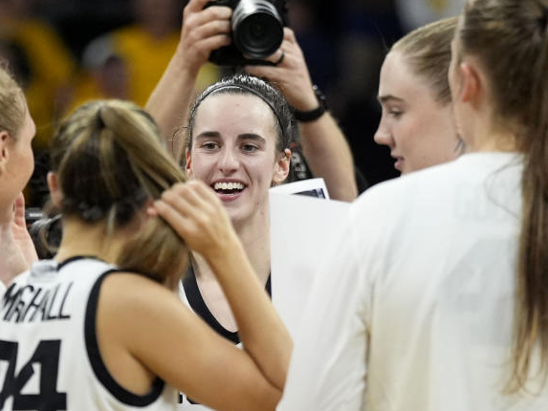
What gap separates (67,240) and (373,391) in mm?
636

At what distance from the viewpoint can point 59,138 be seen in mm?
4154

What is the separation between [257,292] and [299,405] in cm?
33

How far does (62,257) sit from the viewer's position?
407 centimetres

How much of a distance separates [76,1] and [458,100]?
11426 mm

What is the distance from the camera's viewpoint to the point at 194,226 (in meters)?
3.94

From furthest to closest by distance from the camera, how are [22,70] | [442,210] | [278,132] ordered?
1. [22,70]
2. [278,132]
3. [442,210]

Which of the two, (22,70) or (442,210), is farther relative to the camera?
(22,70)

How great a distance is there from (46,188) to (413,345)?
3302 mm

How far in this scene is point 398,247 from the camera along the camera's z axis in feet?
12.1

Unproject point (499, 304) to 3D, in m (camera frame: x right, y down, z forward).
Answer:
(0.34, 0.15, 3.64)

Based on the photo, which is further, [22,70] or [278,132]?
[22,70]

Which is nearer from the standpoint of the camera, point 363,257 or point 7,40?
point 363,257

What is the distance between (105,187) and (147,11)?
9985 mm

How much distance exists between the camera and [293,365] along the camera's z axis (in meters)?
3.77

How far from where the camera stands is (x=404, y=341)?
12.2 ft

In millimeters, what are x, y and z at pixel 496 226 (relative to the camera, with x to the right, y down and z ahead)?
(341, 32, 3667)

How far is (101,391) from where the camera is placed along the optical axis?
3.78 m

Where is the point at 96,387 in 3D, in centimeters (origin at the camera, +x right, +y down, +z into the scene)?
(-28, 29, 378)

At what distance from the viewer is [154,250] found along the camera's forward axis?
3933 millimetres

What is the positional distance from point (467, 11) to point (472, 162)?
26 centimetres

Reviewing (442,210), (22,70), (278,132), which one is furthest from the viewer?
(22,70)

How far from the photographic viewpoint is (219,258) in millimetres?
3969
